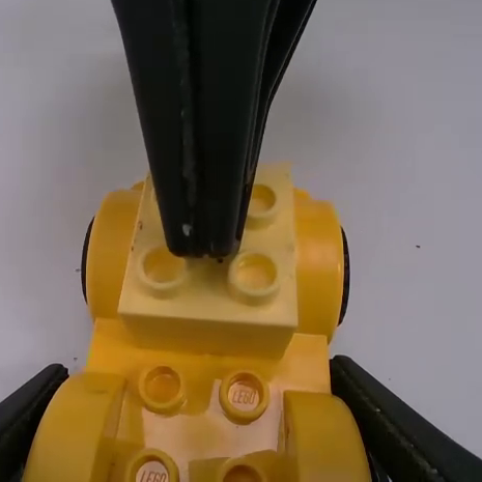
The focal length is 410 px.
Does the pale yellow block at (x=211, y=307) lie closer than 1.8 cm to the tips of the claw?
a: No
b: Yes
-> a
